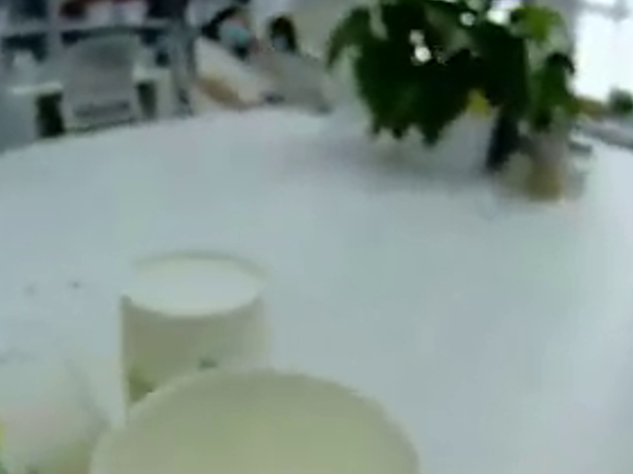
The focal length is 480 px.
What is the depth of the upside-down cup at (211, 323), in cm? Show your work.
Actual size: about 4.9 cm
Edges: (121, 331), (263, 319)
Apparent size = sqrt((263 - 121)^2 + (331 - 319)^2) = 143 px
Distance from the camera = focal length * actual size / apparent size = 480 * 4.9 / 143 = 16.4 cm
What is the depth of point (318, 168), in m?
0.655
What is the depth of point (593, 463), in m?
0.190
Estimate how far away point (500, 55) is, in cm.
51.4
